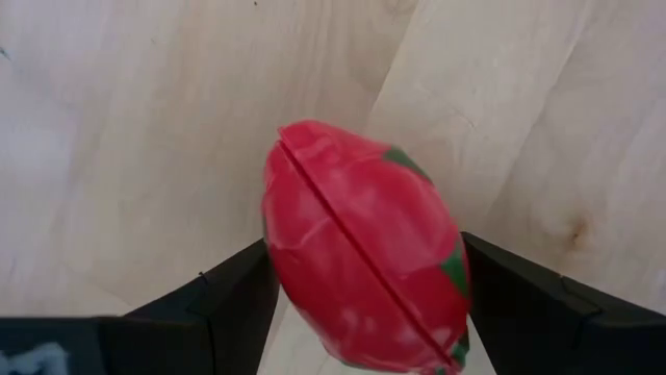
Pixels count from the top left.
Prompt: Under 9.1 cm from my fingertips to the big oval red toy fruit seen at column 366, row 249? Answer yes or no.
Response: Yes

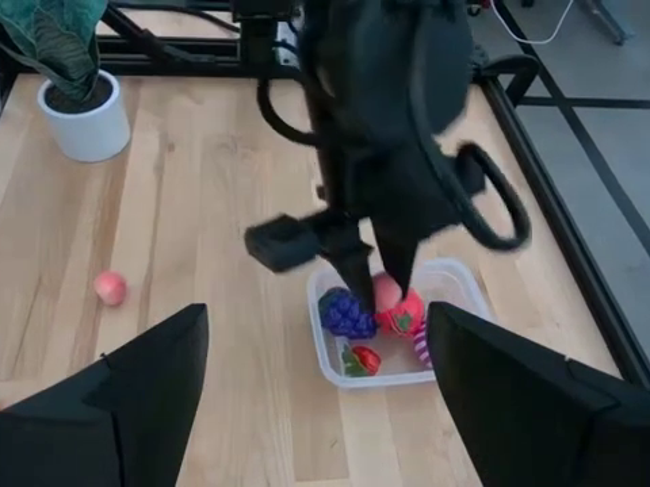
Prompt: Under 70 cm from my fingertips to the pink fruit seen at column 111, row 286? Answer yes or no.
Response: Yes

